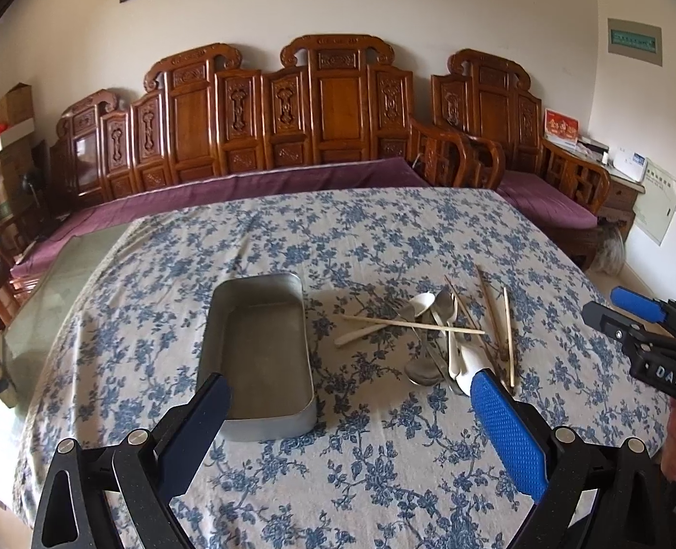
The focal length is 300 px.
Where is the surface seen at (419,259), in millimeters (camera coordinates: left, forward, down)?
(-145, 512, -28)

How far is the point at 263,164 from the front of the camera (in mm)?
1283

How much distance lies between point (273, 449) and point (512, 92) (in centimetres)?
178.6

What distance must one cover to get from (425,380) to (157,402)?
0.33m

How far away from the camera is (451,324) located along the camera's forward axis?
1.258 feet

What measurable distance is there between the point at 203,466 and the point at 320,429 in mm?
134

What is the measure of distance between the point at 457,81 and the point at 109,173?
72.89 inches

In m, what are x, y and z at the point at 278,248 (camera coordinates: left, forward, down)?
(0.110, 0.545, -0.049)

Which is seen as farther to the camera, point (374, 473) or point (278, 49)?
point (278, 49)

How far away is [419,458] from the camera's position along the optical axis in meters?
0.25

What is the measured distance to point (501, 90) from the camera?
3.842 ft

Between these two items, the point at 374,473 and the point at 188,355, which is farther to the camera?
the point at 188,355

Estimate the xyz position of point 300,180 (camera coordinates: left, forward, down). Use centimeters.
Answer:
(14.8, 112.2, -36.8)

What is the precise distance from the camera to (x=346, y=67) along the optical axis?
3.682 feet

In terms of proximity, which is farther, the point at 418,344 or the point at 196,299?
the point at 196,299

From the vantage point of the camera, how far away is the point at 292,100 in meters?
1.17

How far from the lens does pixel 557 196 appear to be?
106.2cm

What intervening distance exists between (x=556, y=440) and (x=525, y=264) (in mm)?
542

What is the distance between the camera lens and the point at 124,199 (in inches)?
46.79

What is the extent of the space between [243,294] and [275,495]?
26.9 centimetres

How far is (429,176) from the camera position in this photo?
1.11 metres

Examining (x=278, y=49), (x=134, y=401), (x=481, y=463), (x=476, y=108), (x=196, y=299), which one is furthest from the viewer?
(x=476, y=108)

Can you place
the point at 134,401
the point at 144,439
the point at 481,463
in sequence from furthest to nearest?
the point at 134,401
the point at 481,463
the point at 144,439
